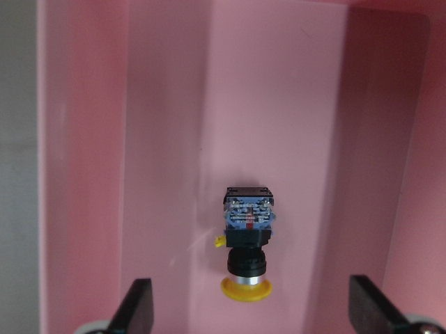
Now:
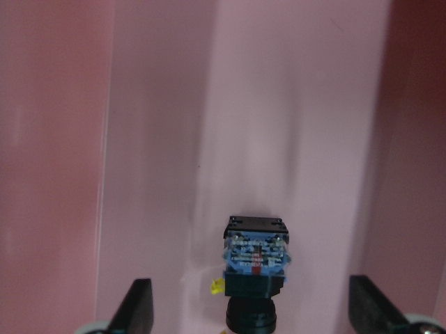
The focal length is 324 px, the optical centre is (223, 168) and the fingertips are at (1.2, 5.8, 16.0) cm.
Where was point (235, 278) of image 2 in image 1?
[234, 233]
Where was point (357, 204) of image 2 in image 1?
[326, 174]
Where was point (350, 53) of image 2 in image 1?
[316, 55]
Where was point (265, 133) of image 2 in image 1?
[253, 120]
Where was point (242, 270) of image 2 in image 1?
[238, 226]
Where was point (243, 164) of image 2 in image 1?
[236, 145]
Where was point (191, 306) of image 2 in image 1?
[199, 261]
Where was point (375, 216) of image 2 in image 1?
[341, 182]
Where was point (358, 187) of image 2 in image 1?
[327, 161]
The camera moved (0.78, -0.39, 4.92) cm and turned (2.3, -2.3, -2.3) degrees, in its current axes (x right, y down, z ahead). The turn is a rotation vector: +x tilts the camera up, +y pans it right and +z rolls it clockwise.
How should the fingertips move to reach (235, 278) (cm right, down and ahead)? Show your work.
In image 1: (234, 233)
Lens distortion: small
Corrected for the turn = (234, 233) rotated by (-2.3, 2.3, 2.3) degrees = (244, 247)
Disparity in y = 247 − 278 = -31 px
Pixels from centre = 247 − 168 = 79 px
Depth = (focal length × move down − pixels from centre × move ahead) ÷ disparity = (324 × (-0.39) − 79 × 4.92) ÷ (-31) = (-126.36 − 388.68) ÷ (-31) = -515.04 ÷ (-31) = 16.6 cm
Right of the camera = (x − centre x) × depth ÷ focal length = (235 − 223) × 16.6 ÷ 324 = 0.6 cm
Down from the camera = (y − centre y) × depth ÷ focal length = (278 − 168) × 16.6 ÷ 324 = 5.6 cm
From the fingertips = (right, down, depth) − fingertips = (0.6, 5.6, 16.6) − (1.2, 5.8, 16.0) = (-0.6, -0.2, 0.6) cm
Between the fingers? maybe
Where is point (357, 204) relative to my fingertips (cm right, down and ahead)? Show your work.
In image 1: (326, 174)
Lens distortion: small
Corrected for the turn = (326, 174) rotated by (-2.3, 2.3, 2.3) degrees = (340, 192)
Disparity in x = 340 − 357 = -17 px
Pixels from centre = 340 − 223 = 117 px
Depth = (focal length × move right − pixels from centre × move ahead) ÷ disparity = (324 × 0.78 − 117 × 4.92) ÷ (-17) = (252.72 − 575.64) ÷ (-17) = -322.92 ÷ (-17) = 19.0 cm
Right of the camera = (x − centre x) × depth ÷ focal length = (357 − 223) × 19.0 ÷ 324 = 7.9 cm
Down from the camera = (y − centre y) × depth ÷ focal length = (204 − 168) × 19.0 ÷ 324 = 2.1 cm
From the fingertips = (right, down, depth) − fingertips = (7.9, 2.1, 19.0) − (1.2, 5.8, 16.0) = (6.7, -3.7, 3.0) cm
Between the fingers? no
